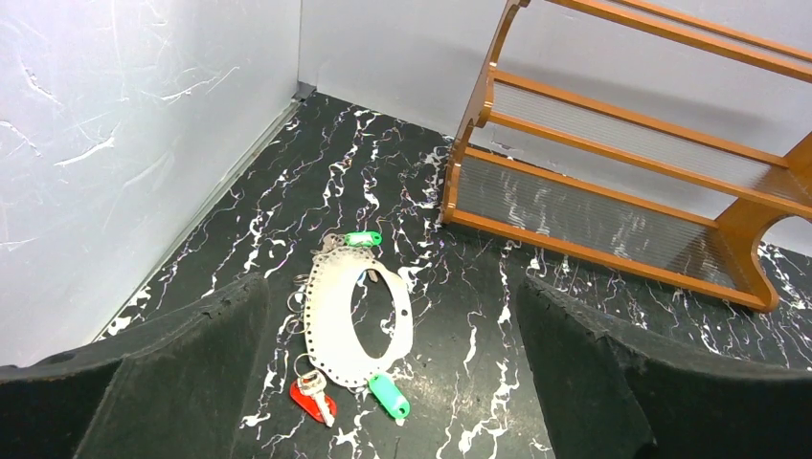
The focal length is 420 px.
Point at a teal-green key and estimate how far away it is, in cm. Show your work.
Location: (384, 389)
Opposite edges: (374, 377), (405, 416)
Apparent size = √((405 - 374)² + (416 - 377)²) = 50 px
Actual size ≈ 4.6 cm
Depth = focal length × actual size / apparent size = 420 × 4.6 / 50 = 38.6 cm
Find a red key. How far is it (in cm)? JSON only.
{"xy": [305, 402], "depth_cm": 37.2}
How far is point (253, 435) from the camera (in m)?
0.348
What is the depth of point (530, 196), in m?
0.671
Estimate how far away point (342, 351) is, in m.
0.414
